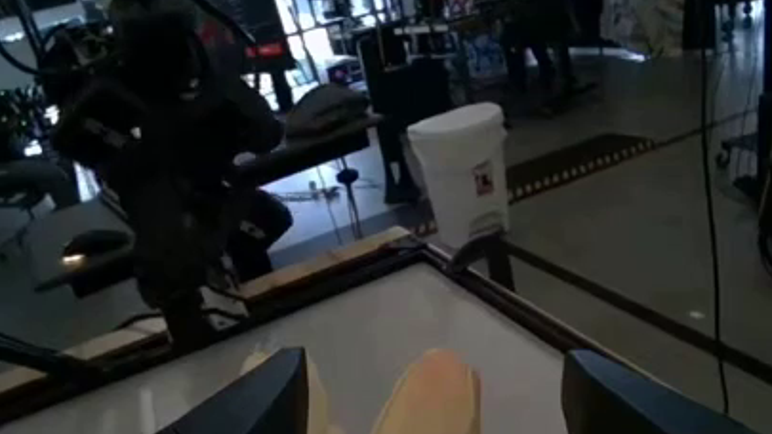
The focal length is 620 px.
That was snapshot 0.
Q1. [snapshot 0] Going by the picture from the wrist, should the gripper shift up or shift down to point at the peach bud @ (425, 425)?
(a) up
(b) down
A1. (b)

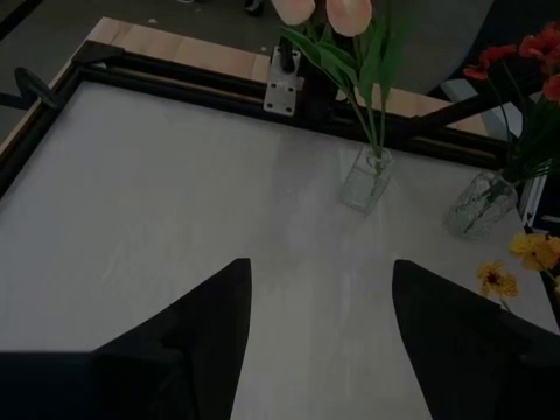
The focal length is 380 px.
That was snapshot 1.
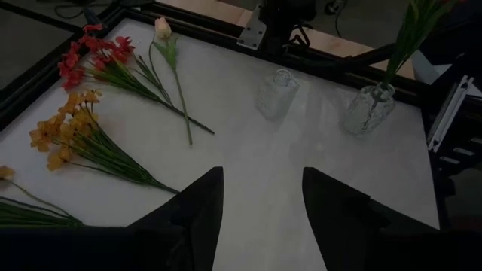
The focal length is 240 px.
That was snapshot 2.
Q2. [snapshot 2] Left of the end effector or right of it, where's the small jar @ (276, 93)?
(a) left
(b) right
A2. (b)

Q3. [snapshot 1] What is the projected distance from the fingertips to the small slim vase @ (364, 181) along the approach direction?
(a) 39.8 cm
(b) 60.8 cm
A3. (a)

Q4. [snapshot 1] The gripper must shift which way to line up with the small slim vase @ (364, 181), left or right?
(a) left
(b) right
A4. (b)

